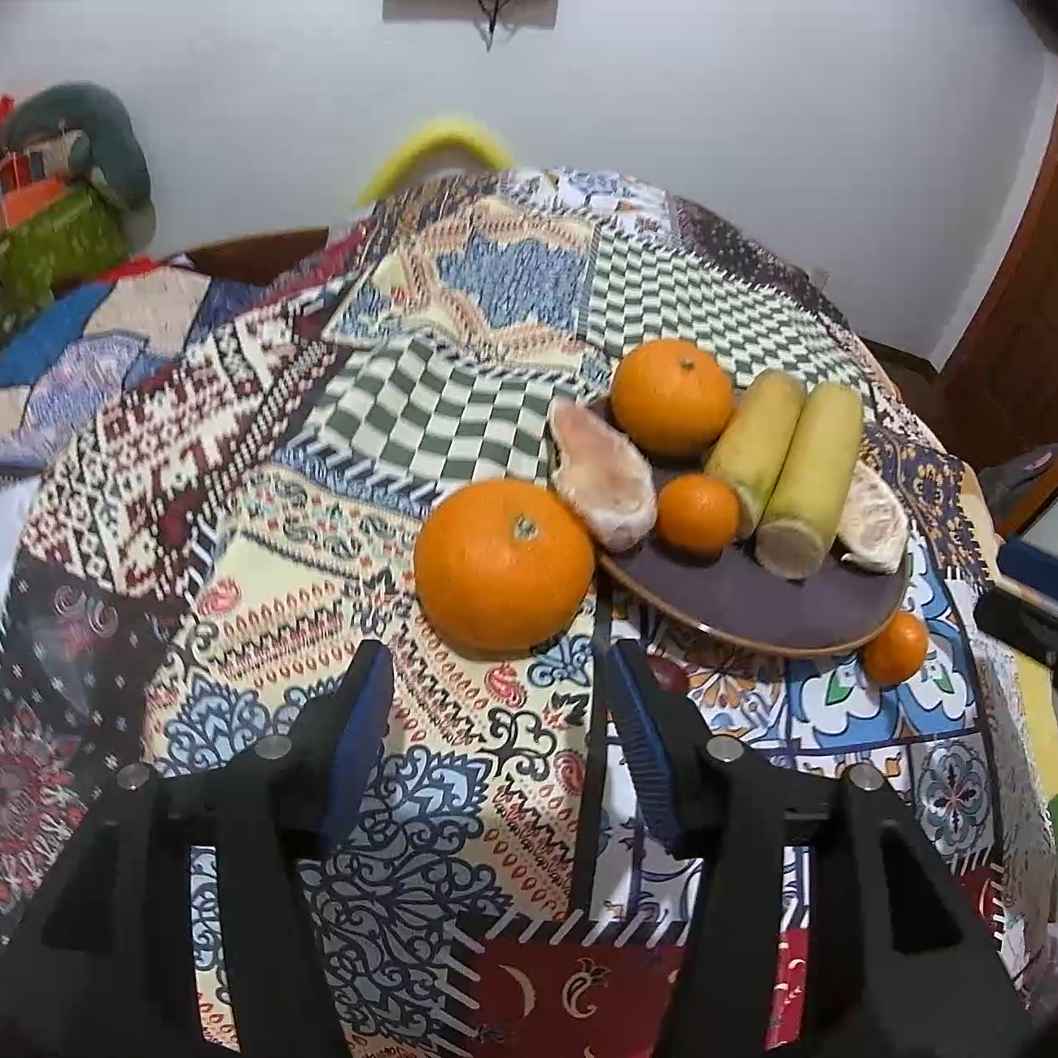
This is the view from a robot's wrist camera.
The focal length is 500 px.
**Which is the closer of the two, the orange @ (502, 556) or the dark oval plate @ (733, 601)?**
the orange

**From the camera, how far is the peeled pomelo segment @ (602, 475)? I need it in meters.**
0.198 m

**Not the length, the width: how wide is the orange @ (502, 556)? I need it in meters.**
0.062 m

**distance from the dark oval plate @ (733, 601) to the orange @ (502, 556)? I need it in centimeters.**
10.4 cm

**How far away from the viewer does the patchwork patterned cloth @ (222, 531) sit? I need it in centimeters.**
17.7 cm

